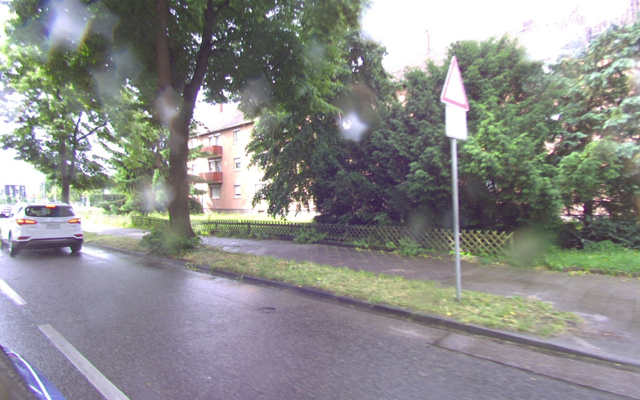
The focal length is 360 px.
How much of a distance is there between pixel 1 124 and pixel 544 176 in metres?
22.9

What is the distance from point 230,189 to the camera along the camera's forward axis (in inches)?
1512

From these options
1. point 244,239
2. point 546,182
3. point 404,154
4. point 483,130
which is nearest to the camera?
point 546,182

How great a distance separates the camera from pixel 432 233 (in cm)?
940

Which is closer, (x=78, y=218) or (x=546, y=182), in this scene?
(x=546, y=182)

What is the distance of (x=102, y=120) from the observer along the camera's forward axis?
20.5 m

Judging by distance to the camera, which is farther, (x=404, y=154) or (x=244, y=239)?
(x=244, y=239)

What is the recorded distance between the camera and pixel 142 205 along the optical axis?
35.0 metres

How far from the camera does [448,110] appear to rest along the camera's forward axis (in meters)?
5.11

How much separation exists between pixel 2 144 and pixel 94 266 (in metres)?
14.0

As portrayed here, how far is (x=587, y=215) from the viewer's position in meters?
10.5

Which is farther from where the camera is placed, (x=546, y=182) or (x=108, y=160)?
(x=108, y=160)

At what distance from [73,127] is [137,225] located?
6414 millimetres

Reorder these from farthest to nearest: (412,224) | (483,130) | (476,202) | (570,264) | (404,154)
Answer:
(404,154) → (412,224) → (476,202) → (483,130) → (570,264)

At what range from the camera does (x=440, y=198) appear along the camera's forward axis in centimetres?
977

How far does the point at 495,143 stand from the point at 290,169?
383 inches

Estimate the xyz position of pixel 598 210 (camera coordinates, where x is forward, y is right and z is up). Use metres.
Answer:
(9.94, 7.74, -0.28)

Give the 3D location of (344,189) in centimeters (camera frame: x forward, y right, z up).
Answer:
(1273, 88, 34)

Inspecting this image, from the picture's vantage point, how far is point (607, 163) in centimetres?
827

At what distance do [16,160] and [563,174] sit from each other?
926 inches

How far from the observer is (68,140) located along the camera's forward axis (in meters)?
19.7

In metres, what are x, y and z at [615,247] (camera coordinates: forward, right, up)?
(8.98, 7.42, -1.15)

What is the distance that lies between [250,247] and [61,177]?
541 inches
